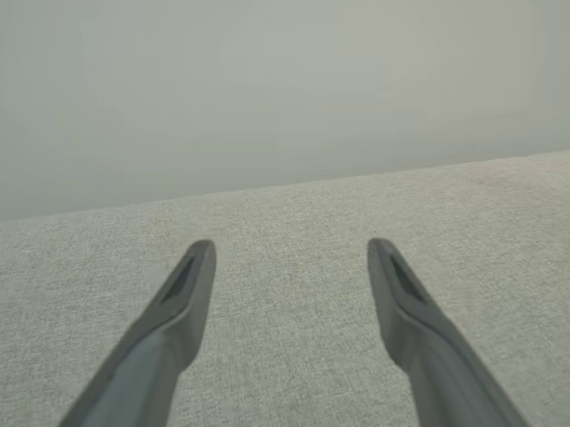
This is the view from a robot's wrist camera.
<question>From the camera, how far is the spot at pixel (280, 22)? Answer in inches. Just the number.</question>
<answer>18.9</answer>
<question>The pale wall located at (244, 74) is how far from the camera? Answer in inches. Just the number.</question>
<answer>19.8</answer>
<question>What's the camera depth reading for the spot at pixel (2, 92)? Answer in inches. Just the number.</question>
<answer>17.8</answer>
<question>Estimate depth: the spot at pixel (138, 127). Answer in inches. Just the number.</question>
<answer>20.0</answer>
<question>The spot at pixel (304, 402) or the spot at pixel (120, 367), farther from camera?</question>
<answer>spot at pixel (304, 402)</answer>
<question>distance camera the spot at pixel (329, 28)
Answer in inches. Just the number.</question>
<answer>19.6</answer>
<question>In this photo, does the spot at pixel (16, 72) lie less than 8 inches from the point the shot was taken from?</question>
<answer>no</answer>
<question>Tell me how far it is between the spot at pixel (280, 22) and the pale wall located at (244, 74). Answer in inches. Just the number.</question>
<answer>3.0</answer>
